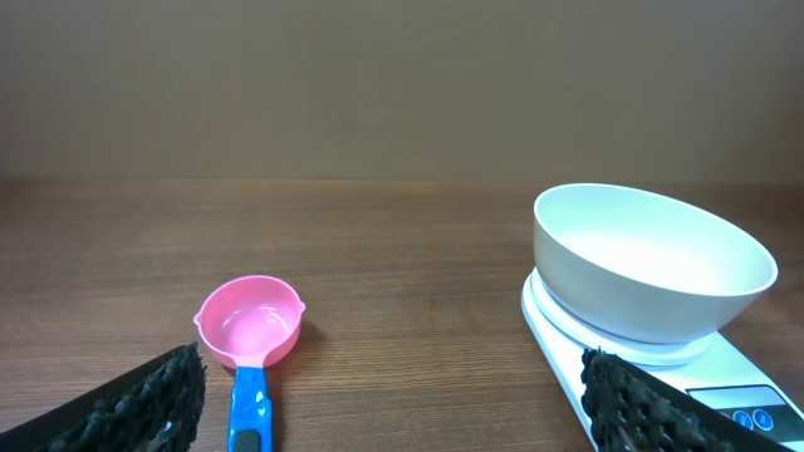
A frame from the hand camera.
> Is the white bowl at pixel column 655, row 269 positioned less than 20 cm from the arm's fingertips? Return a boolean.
False
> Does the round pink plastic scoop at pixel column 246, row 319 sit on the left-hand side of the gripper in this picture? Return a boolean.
True
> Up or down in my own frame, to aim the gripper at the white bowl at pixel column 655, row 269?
down
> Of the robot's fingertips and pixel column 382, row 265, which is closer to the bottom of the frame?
The robot's fingertips
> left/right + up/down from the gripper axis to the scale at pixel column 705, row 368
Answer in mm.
224 to the right, 153 down
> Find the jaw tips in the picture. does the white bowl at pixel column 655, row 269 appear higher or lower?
Higher
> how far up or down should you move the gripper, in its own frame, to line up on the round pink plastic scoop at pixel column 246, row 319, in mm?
143 down
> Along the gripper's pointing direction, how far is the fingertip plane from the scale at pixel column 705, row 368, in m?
0.152
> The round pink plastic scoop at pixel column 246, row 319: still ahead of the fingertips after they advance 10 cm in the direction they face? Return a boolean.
True
